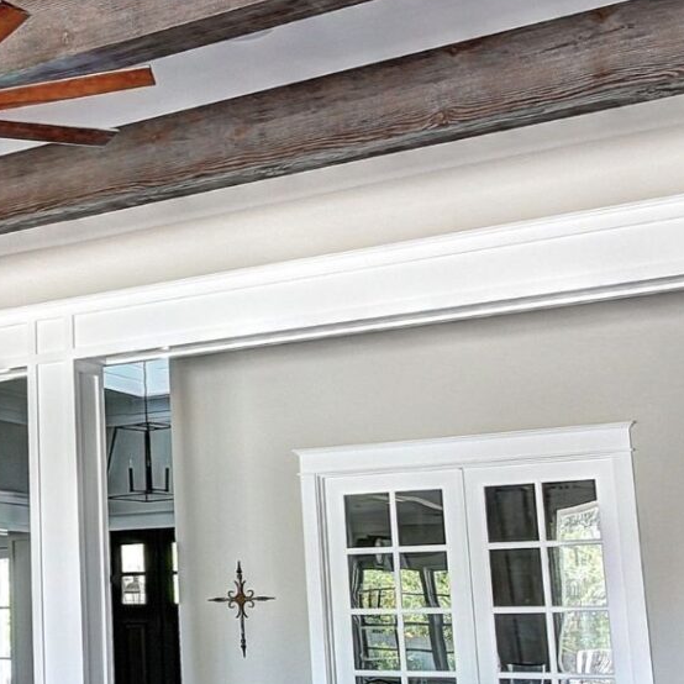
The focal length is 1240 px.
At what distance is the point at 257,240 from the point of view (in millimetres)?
5465

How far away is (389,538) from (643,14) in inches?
115

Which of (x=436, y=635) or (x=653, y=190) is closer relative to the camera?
(x=653, y=190)

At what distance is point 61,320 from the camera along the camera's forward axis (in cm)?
580

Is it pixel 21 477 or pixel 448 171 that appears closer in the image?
pixel 448 171

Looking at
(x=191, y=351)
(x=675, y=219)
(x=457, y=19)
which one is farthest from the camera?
(x=191, y=351)

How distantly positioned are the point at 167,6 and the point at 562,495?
10.3 feet

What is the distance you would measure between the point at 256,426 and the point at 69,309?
43.3 inches

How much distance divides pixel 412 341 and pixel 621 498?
1182 millimetres

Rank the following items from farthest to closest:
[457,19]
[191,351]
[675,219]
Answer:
1. [191,351]
2. [675,219]
3. [457,19]

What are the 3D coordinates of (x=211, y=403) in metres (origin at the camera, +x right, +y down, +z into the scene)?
(-0.66, 0.31, 6.27)

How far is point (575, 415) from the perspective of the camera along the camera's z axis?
5.43 meters

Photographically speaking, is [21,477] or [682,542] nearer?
[682,542]

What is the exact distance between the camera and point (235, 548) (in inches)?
242

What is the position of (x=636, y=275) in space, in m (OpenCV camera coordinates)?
(1.09, -0.25, 4.73)

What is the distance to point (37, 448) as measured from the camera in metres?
5.80

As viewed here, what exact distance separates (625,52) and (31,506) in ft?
11.5

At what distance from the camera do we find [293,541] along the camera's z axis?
6017 mm

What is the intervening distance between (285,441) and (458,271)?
1506 millimetres

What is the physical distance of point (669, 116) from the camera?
4.59 meters

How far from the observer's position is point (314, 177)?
504 centimetres

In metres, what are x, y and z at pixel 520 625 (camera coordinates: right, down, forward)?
(0.78, 1.25, 5.53)

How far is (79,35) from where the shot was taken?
10.6 ft
